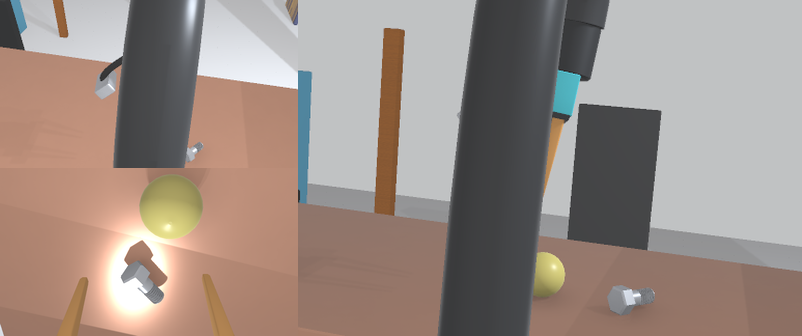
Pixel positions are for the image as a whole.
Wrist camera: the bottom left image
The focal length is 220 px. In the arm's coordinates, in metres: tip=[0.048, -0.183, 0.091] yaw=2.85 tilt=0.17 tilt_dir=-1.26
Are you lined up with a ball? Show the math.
Ball: at (170, 206)
Where the gripper would land: (155, 207)
Error right in the picture ≈ 0.012 m
Error up in the picture ≈ 0.002 m
Picture right, in the arm's axes = (cos(yaw), sin(yaw)) = (cos(2.85), sin(2.85)) = (-0.958, 0.287)
Picture up, in the arm's axes = (-sin(yaw), cos(yaw)) = (-0.287, -0.958)
Move = error right * picture right + error up * picture up = 0.012 * (-0.958, 0.287) + 0.002 * (-0.287, -0.958) = (-0.012, 0.002) m
New position = tip + move = (0.048, -0.183) + (-0.012, 0.002) = (0.036, -0.181) m
Length of the move = sqrt((-0.012)^2 + 0.002^2) = 0.012 m
Lined up (within 0.02 m)? 0.012 < 0.02, so yes
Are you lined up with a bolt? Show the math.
Bolt: at (141, 281)
Where the gripper would land: (155, 207)
Error right in the picture ≈ -0.019 m
Error up in the picture ≈ -0.105 m
Picture right, in the arm's axes = (cos(yaw), sin(yaw)) = (cos(2.85), sin(2.85)) = (-0.958, 0.287)
Picture up, in the arm's axes = (-sin(yaw), cos(yaw)) = (-0.287, -0.958)
Move = error right * picture right + error up * picture up = -0.019 * (-0.958, 0.287) + (-0.105) * (-0.287, -0.958) = (0.048, 0.095) m
New position = tip + move = (0.048, -0.183) + (0.048, 0.095) = (0.096, -0.088) m
Length of the move = sqrt(0.048^2 + 0.095^2) = 0.106 m
Lined up (within 0.02 m)? 0.106 >= 0.02, so no
